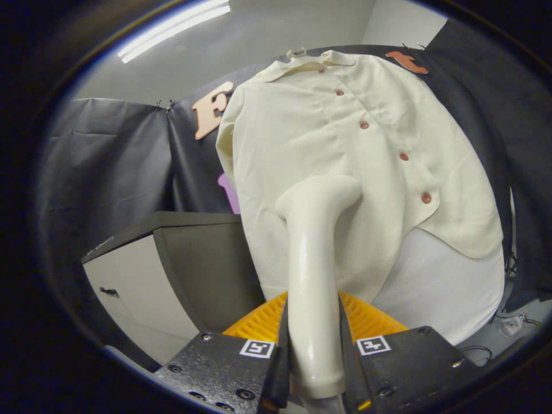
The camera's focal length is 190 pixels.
### What's the z-distance of the point seen at x=443, y=287 from the camera, in inches?
6.1

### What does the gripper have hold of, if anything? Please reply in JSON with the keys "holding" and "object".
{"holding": true, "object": "white handheld garment steamer"}

### What's the distance from my viewpoint to the spot at x=434, y=304, in inches?
6.0

### what is distance of the boxy cabinet seen at x=174, y=264 to the camera
Answer in inches.
6.1

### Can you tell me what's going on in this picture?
A robot gripper holds a white handheld garment steamer up against a cream button-up shirt hanging in front of dark curtains, with a cabinet off to the left.

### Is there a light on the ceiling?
Yes, a long bright light is visible on the ceiling.

